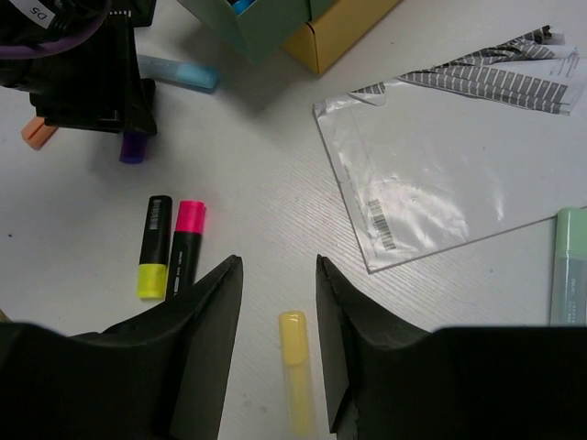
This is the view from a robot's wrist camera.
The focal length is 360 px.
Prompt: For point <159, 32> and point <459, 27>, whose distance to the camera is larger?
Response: point <159, 32>

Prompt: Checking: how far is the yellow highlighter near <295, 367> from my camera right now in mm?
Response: 304 millimetres

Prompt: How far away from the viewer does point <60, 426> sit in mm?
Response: 39 millimetres

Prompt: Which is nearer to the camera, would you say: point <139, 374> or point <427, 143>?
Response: point <139, 374>

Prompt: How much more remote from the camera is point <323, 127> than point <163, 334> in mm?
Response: 299 millimetres

